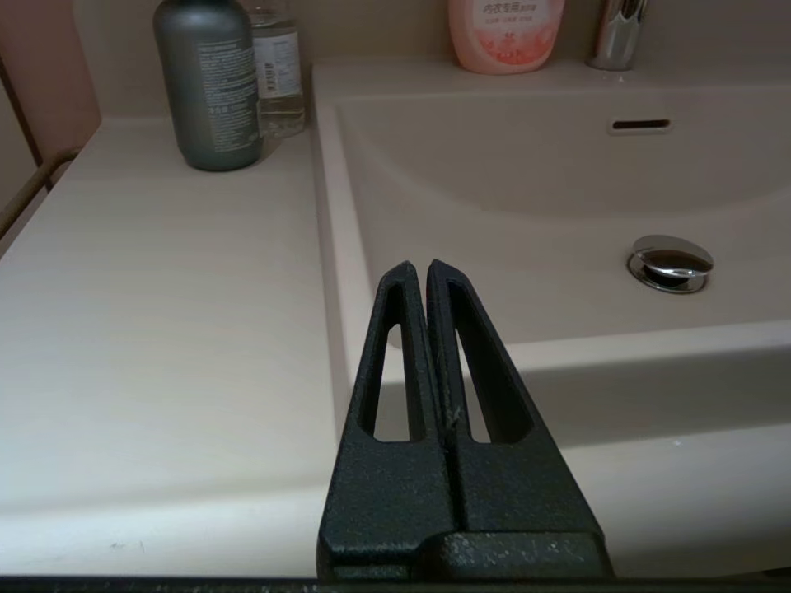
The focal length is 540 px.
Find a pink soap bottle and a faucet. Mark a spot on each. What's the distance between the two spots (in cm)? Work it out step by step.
Pink soap bottle: at (503, 30), depth ≈ 49.3 cm
Faucet: at (613, 56), depth ≈ 52.9 cm
Difference across the image ≈ 11.9 cm
Depth difference = 52.9 - 49.3 = 3.6 cm
Straight-line distance = √(difference across the image² + depth difference²) = √(11.9² + 3.6²) = 12.4 cm
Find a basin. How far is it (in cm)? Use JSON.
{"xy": [507, 175], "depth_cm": 51.1}
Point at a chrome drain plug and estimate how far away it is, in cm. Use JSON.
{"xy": [671, 264], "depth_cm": 46.0}
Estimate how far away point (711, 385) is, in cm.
23.7
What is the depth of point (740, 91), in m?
0.503
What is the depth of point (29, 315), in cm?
32.6
